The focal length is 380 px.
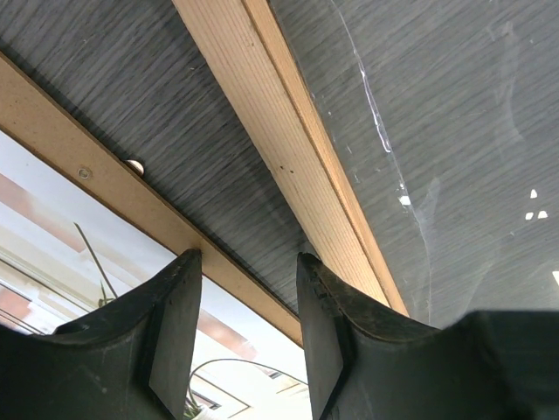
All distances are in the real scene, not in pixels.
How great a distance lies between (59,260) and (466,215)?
15.9cm

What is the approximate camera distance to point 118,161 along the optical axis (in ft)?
0.41

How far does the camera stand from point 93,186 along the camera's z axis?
127 millimetres

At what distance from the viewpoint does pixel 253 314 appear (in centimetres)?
16.9

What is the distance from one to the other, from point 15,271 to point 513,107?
19.3cm

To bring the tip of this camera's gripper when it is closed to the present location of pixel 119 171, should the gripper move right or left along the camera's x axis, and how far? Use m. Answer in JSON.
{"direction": "left", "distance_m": 0.042}

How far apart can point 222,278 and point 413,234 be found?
8.0 cm

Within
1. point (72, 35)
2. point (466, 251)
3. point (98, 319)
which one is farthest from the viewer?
point (466, 251)

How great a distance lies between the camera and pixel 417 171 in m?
0.14

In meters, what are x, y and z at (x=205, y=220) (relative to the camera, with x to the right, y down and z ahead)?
(-0.028, 0.004, 0.143)

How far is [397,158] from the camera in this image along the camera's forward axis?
0.435 feet

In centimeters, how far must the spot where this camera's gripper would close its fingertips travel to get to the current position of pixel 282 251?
1.4

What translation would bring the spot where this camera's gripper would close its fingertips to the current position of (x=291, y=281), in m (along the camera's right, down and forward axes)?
(0.018, 0.012, 0.013)

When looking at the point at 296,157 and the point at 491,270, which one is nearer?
the point at 296,157

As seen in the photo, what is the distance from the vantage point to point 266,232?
147 millimetres

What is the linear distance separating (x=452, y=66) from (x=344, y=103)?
0.109ft

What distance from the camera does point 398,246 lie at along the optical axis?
154mm

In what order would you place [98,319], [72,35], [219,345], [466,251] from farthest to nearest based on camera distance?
[219,345] → [466,251] → [72,35] → [98,319]

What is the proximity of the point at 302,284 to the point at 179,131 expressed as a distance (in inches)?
2.58

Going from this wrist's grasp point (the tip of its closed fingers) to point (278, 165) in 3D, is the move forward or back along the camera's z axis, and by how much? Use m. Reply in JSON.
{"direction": "back", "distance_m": 0.023}

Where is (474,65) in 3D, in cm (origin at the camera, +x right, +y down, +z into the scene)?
(5.8, -4.3, 11.7)

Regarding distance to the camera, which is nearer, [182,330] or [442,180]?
[182,330]

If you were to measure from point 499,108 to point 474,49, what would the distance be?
0.02 metres

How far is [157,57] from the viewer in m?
0.11

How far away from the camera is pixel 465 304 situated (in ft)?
0.57

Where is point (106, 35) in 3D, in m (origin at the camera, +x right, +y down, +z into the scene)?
(-0.051, -0.051, 0.107)

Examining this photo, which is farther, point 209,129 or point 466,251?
point 466,251
